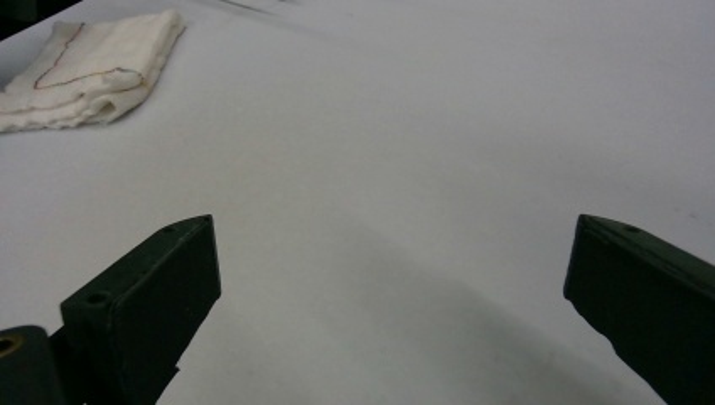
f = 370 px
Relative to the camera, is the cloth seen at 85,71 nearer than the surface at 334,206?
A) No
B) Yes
A
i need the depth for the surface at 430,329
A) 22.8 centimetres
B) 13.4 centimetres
B
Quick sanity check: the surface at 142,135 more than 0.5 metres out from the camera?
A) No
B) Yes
A
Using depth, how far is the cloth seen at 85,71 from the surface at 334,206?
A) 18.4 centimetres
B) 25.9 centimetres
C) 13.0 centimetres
B
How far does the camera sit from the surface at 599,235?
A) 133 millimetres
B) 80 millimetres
B
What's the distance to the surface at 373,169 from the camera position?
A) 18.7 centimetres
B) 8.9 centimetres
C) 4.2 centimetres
A
